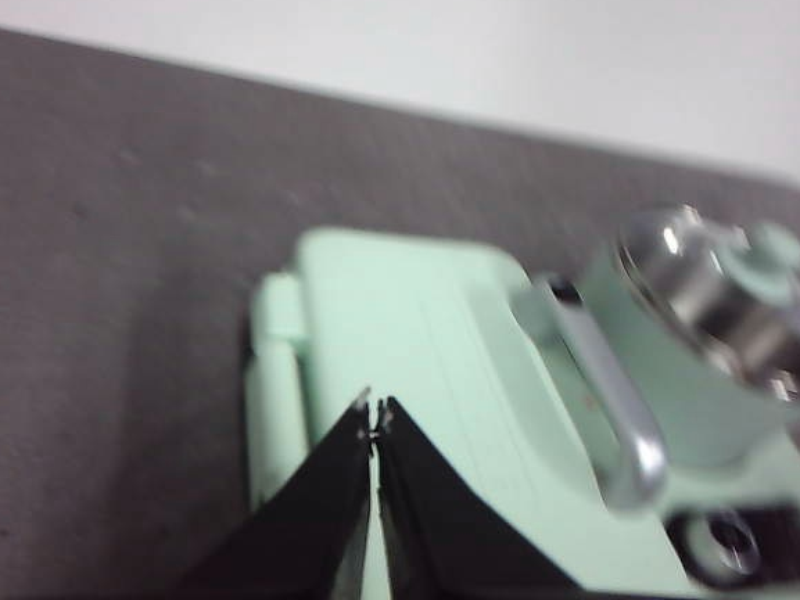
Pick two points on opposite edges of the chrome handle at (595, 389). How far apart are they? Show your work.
Physical size ≈ 13.1 cm
Opposite edges: (544, 278), (648, 501)
Size in pixels = √((648 - 544)² + (501 - 278)²) = 246 px
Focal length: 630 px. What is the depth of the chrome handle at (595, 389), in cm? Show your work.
Distance from the camera = focal length × physical size / size in pixels = 630 × 13.1 / 246 = 33.5 cm
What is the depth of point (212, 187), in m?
0.54
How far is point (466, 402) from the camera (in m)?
0.33
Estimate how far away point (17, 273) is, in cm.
40.7
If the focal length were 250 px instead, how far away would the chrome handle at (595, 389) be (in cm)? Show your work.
Distance from the camera = focal length × physical size / size in pixels = 250 × 13.1 / 246 = 13.3 cm
